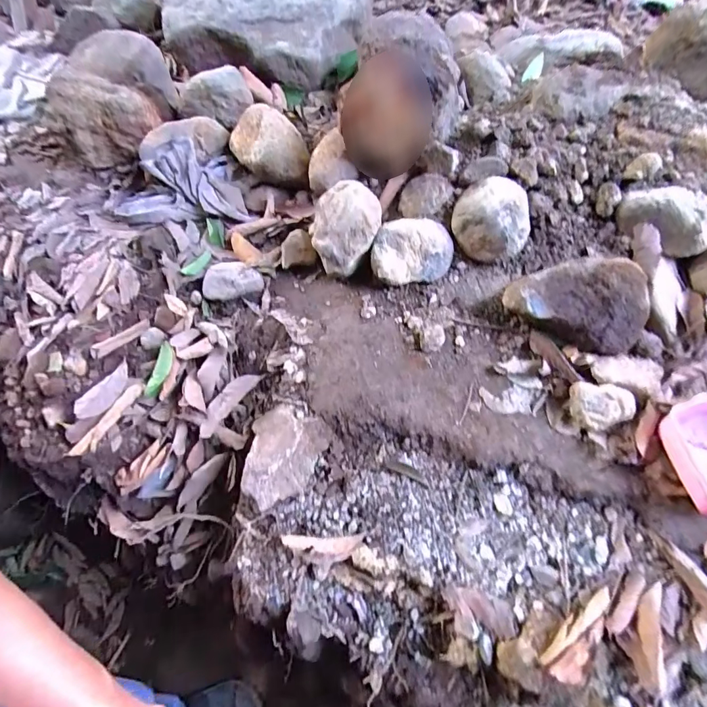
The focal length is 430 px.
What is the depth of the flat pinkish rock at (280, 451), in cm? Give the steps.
Opposite edges: (311, 414), (258, 510)
Physical span ≈ 14.1 cm
Apparent span = √((311 − 258)² + (510 − 414)²) = 110 px
Depth = focal length × physical span ÷ apparent span = 430 × 14.1 ÷ 110 = 55.1 cm
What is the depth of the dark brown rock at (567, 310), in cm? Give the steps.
Opposite edges: (502, 303), (650, 303)
Physical span ≈ 19.1 cm
Apparent span = 650 − 502 = 148 px
Depth = focal length × physical span ÷ apparent span = 430 × 19.1 ÷ 148 = 55.5 cm
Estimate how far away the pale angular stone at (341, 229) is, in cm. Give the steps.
Opposite edges: (345, 180), (345, 278)
Physical span ≈ 14.5 cm
Apparent span = 278 − 180 = 98 px
Depth = focal length × physical span ÷ apparent span = 430 × 14.5 ÷ 98 = 63.6 cm
